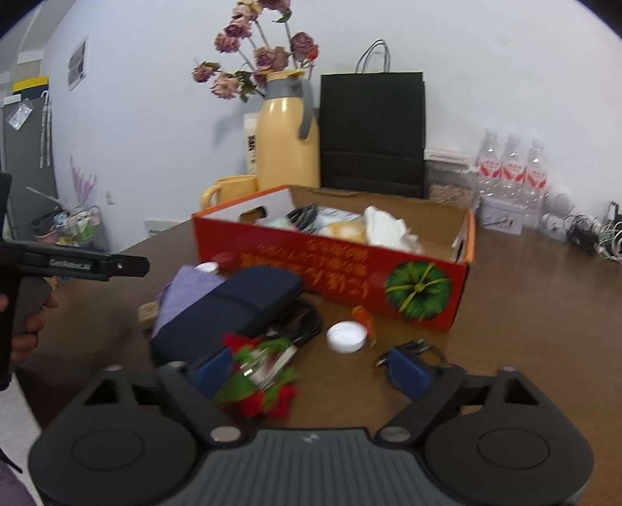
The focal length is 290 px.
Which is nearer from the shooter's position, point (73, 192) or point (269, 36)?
point (269, 36)

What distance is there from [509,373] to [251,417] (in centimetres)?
13.8

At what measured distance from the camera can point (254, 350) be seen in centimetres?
17.2

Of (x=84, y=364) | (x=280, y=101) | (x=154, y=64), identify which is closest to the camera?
(x=84, y=364)

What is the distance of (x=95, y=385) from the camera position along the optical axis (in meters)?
0.065

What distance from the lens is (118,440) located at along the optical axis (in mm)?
45

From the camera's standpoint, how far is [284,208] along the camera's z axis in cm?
51.2

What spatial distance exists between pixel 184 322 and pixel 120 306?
155mm

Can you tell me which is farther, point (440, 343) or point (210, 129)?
point (210, 129)

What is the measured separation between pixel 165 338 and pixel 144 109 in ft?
4.177

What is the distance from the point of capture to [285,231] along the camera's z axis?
280 mm

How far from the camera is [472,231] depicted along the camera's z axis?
11.12 inches

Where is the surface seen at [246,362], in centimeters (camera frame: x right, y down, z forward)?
(-3.9, 4.8, 16.4)

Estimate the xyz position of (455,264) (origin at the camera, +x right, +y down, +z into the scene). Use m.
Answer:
(0.114, -0.013, 0.212)

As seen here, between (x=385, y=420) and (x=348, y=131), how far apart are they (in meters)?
0.625

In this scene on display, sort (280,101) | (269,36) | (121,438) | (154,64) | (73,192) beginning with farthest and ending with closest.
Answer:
(73,192), (154,64), (269,36), (280,101), (121,438)

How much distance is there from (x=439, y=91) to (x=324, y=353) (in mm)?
697

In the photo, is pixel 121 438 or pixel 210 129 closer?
pixel 121 438

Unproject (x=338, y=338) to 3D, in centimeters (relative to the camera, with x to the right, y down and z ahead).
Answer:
(2.1, 4.6, 23.2)

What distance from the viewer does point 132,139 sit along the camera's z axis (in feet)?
3.452

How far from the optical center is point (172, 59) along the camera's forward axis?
79.3cm

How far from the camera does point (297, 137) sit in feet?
1.737

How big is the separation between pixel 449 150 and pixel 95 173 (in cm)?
182.1
